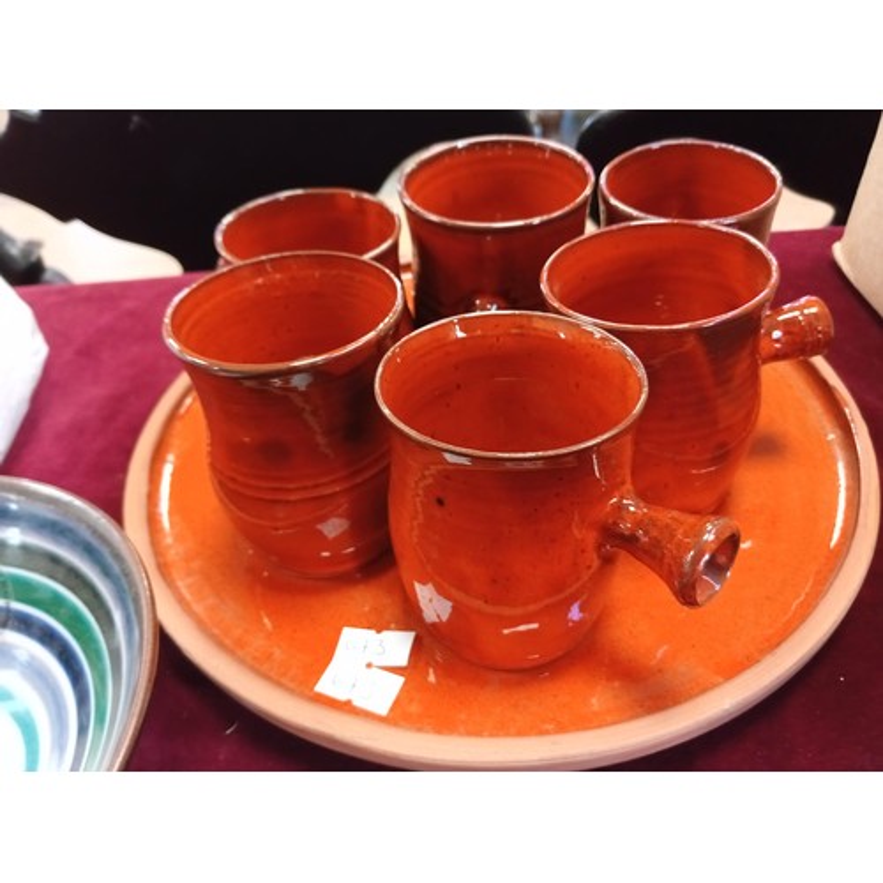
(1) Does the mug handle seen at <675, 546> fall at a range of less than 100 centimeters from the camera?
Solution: yes
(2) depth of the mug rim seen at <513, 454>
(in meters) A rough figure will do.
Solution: Somewhere near 0.45 meters.
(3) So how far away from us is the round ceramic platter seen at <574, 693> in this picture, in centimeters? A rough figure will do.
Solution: Somewhere near 50 centimeters.
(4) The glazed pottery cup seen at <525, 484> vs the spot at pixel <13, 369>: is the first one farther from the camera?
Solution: no
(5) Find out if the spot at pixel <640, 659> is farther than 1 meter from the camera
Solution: no
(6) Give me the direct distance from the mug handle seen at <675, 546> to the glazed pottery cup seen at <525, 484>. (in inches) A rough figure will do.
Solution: approx 2 inches
